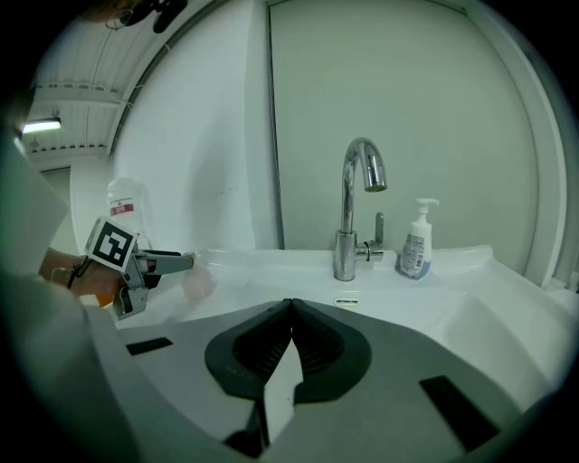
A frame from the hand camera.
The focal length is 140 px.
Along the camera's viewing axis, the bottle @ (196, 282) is 26.8 centimetres out.
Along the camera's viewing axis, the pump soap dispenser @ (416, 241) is 21.5 centimetres out.
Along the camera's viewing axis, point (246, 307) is 25.1 centimetres out.
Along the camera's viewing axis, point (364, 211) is 42.8 centimetres out.
